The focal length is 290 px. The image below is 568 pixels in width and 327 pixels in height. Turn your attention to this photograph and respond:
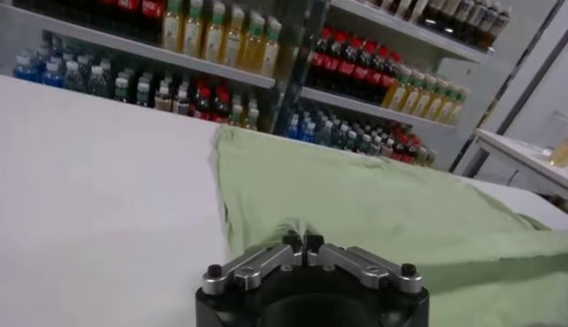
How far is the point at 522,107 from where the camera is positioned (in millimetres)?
2260

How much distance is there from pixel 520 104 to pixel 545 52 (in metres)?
0.374

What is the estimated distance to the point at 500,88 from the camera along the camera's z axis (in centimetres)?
132.2

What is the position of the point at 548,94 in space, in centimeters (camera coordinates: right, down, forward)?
(201.9, -56.3, 222.1)

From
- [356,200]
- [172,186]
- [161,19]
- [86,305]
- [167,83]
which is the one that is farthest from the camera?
[167,83]

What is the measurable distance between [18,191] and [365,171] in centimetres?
45.2

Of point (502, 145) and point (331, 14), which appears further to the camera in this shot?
point (331, 14)

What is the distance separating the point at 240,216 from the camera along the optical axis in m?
0.305

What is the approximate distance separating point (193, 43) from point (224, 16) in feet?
0.518

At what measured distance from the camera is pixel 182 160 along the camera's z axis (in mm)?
358

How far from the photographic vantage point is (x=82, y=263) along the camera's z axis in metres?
0.211

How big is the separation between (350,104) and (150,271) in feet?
3.879

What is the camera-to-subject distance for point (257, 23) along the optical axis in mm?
1085

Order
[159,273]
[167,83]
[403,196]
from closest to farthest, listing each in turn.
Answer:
[159,273]
[403,196]
[167,83]

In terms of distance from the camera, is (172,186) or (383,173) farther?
(383,173)

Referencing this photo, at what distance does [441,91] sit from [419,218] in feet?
3.869

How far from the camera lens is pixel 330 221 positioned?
35.0cm

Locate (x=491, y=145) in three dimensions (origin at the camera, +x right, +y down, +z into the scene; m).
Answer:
(0.903, -0.100, 1.266)

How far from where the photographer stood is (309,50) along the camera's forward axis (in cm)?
104.6

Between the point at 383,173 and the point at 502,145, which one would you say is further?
the point at 502,145

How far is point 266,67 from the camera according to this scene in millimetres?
1152

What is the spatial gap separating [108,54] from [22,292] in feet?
4.049

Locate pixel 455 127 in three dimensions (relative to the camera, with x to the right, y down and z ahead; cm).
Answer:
(87.5, -20.8, 148.4)
